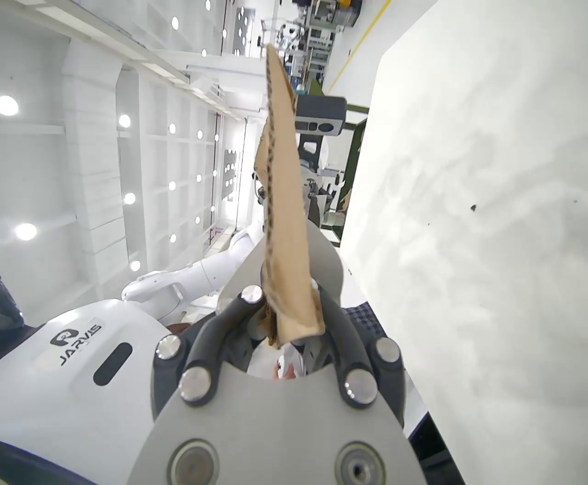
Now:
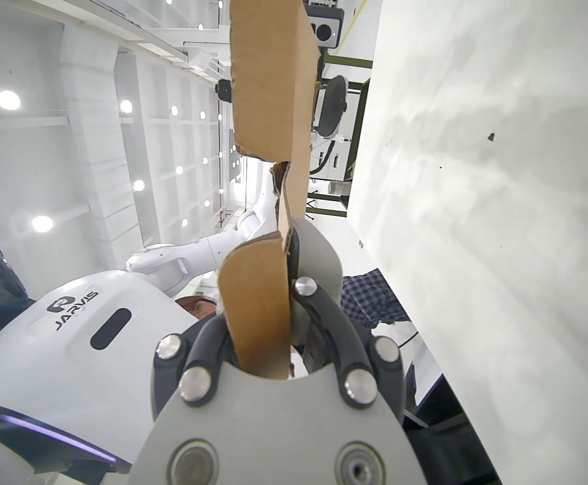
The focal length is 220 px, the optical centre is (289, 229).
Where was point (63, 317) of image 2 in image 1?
[67, 351]
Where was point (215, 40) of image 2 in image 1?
[217, 66]
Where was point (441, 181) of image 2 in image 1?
[428, 237]
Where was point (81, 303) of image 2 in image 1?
[85, 337]
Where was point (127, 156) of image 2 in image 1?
[120, 169]
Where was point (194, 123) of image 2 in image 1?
[190, 142]
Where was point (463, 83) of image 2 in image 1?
[449, 157]
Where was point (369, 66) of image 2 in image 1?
[364, 112]
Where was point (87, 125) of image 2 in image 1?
[84, 136]
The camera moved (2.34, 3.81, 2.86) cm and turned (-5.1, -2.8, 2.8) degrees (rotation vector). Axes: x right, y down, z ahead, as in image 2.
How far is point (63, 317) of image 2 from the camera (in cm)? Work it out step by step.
Same point in image 1: (67, 351)
Lens distortion: too large to triangulate
Depth by eye ≈ 26.9 cm
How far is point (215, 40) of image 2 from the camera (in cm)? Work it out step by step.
Same point in image 1: (217, 66)
Lens distortion: too large to triangulate
Depth by eye ≈ 410.7 cm
